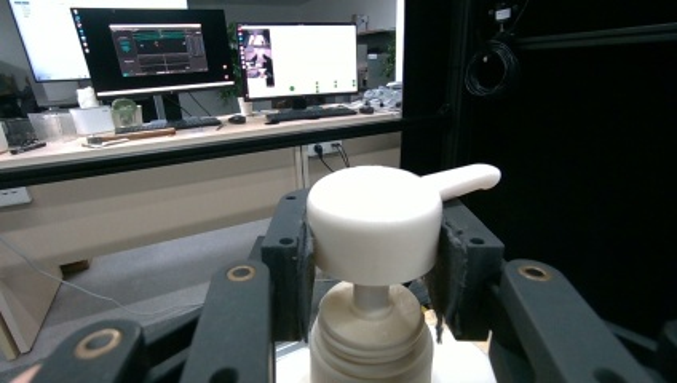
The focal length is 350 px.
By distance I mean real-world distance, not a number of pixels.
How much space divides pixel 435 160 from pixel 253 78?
0.94 meters

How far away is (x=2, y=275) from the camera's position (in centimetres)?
120.6

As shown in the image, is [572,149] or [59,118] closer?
[572,149]

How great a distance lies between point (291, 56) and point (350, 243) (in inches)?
69.19

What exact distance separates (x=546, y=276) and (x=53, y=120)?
1.80 meters

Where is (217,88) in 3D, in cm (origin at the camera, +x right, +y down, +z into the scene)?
(-59.3, -50.9, 169.9)

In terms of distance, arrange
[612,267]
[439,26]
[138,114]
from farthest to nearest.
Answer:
[138,114]
[439,26]
[612,267]

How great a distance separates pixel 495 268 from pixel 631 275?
121.5cm

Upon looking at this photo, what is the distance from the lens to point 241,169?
149.4 centimetres

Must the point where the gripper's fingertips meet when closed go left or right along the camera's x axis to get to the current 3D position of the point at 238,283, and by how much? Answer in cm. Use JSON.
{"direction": "left", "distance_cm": 2.9}

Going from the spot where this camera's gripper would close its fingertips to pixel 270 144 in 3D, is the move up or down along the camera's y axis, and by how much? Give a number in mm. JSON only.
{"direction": "up", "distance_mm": 145}

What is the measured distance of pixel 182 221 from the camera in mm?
1444

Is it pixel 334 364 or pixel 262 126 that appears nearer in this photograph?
pixel 334 364

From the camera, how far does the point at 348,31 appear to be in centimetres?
173.8

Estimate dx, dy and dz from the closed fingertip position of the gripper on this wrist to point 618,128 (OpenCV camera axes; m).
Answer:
(0.745, -0.179, 0.812)

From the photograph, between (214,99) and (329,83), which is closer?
(329,83)

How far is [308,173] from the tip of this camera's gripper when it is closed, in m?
1.52

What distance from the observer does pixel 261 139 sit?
3.230 ft

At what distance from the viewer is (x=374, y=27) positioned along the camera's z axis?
17.641 ft

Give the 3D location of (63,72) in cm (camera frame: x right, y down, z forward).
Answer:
(-275.7, -119.6, 343.7)

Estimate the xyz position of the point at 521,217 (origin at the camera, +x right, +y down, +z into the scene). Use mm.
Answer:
(644, 91, 1217)

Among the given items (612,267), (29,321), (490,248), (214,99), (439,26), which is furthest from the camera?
(214,99)

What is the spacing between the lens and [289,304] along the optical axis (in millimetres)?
78

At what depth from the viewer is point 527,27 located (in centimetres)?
105.6

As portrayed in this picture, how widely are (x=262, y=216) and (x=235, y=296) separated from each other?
1586mm

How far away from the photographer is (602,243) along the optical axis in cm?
101.6

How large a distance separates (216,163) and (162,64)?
0.55m
